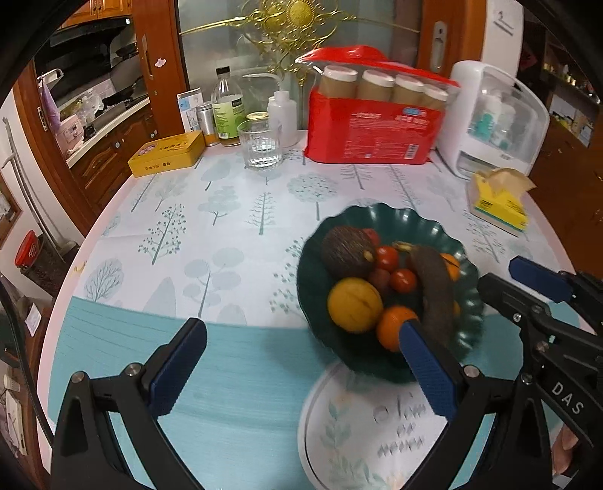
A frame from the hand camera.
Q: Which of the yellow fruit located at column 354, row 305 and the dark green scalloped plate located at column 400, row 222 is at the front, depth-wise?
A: The yellow fruit is nearer the lens.
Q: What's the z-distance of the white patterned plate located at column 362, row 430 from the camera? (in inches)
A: Estimated at 6.7 inches.
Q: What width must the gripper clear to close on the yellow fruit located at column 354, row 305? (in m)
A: Looks like 0.054 metres.
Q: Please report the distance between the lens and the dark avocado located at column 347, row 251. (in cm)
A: 22.3 centimetres from the camera.
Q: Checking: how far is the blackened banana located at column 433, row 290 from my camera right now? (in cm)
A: I'd estimate 20.2 centimetres.
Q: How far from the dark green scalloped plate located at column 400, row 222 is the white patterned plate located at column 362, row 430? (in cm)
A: The distance is about 26.9 centimetres.
